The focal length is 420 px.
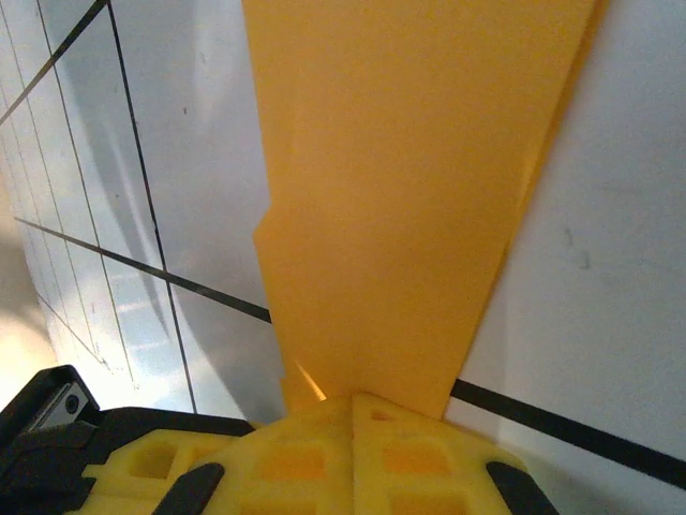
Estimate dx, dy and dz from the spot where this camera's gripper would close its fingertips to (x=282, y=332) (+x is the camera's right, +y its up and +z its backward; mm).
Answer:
(-17, 17, -15)

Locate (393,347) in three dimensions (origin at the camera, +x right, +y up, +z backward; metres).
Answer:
(0.010, -0.016, -0.079)

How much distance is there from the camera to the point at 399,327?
7.7 centimetres

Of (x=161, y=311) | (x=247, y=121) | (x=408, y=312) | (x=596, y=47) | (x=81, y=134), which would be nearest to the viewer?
(x=596, y=47)

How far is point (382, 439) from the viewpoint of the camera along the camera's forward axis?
7.1cm

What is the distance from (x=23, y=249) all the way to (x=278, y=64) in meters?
0.681

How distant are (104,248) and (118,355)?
0.273 feet

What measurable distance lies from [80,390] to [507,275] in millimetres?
142

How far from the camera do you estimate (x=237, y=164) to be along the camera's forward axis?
0.354 ft

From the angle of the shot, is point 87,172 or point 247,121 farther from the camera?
point 87,172

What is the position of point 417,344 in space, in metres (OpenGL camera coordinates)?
(0.013, -0.015, -0.075)

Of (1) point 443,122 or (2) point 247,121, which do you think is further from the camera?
(2) point 247,121

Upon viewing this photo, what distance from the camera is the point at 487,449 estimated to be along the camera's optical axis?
67 mm

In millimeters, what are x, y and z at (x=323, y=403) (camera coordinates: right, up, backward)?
(-4, -28, -85)

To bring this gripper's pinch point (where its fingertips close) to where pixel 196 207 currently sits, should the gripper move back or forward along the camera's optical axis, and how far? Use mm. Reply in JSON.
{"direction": "forward", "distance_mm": 39}

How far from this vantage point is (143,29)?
5.06 inches

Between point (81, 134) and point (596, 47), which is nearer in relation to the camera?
point (596, 47)

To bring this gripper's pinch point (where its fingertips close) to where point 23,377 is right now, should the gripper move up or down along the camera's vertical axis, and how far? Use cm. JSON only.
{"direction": "down", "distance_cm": 13.7}

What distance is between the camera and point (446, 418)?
3.02 inches

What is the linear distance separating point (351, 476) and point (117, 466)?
6.8cm

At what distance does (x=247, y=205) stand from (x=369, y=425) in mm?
63

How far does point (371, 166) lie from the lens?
0.072 m

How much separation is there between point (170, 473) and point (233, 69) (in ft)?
0.317

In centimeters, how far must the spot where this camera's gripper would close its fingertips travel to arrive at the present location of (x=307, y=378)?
1.6

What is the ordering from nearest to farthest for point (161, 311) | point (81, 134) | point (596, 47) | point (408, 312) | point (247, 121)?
point (596, 47)
point (408, 312)
point (247, 121)
point (161, 311)
point (81, 134)

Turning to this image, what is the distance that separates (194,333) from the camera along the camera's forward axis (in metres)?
0.160

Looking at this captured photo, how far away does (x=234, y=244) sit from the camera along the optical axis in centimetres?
11.9
